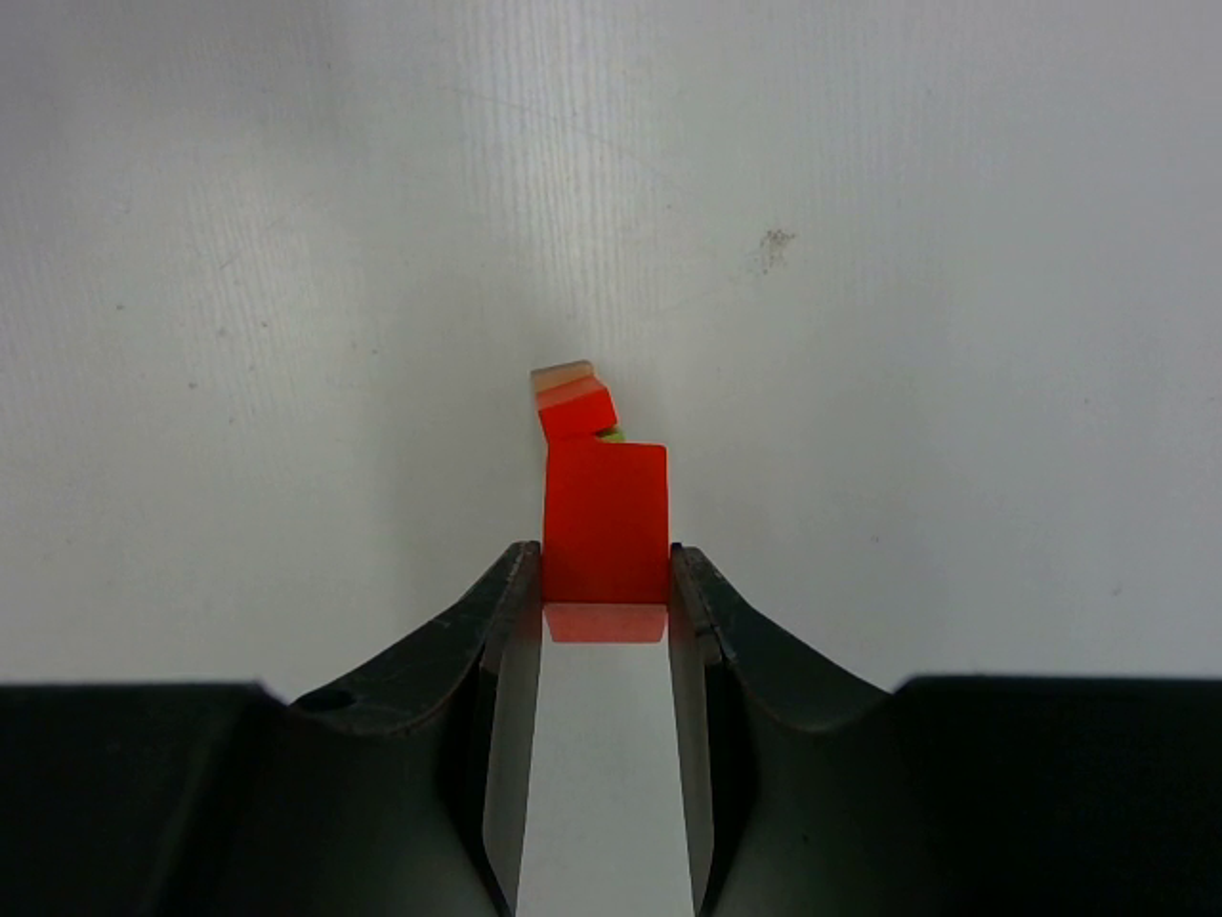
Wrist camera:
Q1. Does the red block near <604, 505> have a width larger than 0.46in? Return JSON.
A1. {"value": true}

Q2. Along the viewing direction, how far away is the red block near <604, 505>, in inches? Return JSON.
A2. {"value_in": 5.9}

